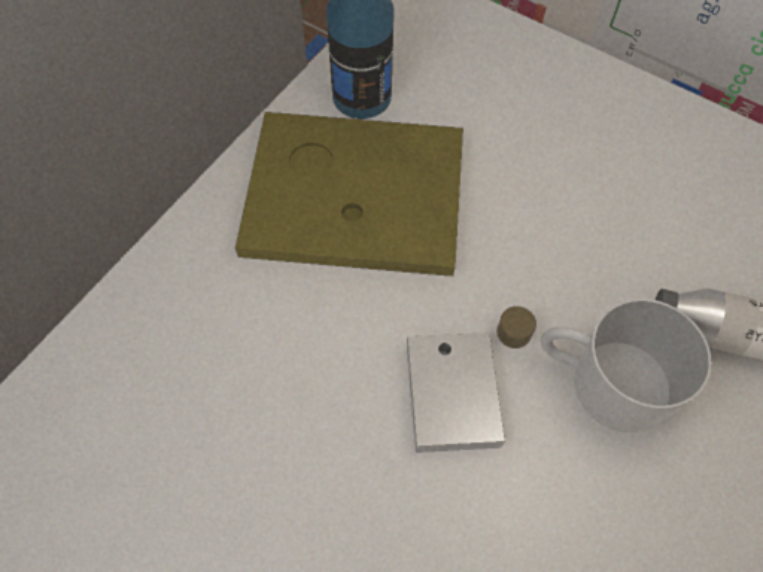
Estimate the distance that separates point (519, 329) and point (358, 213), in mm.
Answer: 190
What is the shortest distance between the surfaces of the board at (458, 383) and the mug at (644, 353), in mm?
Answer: 41
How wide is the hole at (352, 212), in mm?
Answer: 21
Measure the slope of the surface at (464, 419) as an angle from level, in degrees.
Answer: 0
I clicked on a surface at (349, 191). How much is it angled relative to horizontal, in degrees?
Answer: 0
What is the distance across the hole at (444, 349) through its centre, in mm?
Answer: 12
